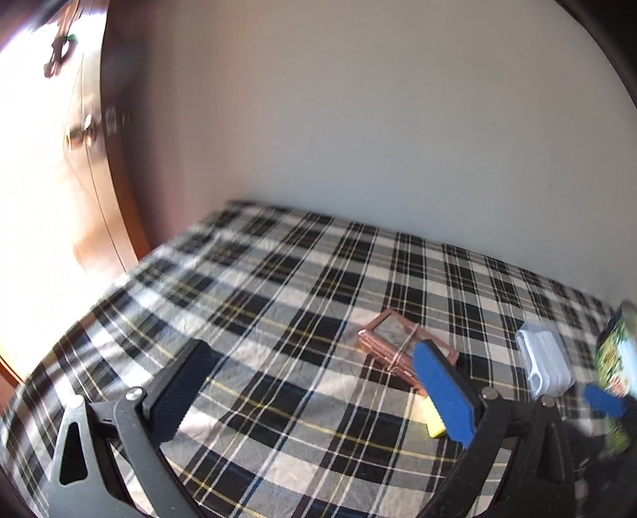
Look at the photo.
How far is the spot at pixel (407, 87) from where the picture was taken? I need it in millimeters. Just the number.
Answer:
219
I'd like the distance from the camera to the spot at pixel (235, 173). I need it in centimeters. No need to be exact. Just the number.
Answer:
39
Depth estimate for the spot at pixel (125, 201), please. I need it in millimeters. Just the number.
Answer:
392
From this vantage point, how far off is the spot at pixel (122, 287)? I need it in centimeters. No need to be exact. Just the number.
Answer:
23
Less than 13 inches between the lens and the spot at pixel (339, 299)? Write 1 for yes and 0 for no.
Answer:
1
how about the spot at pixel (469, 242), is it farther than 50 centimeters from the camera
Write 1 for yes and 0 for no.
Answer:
0
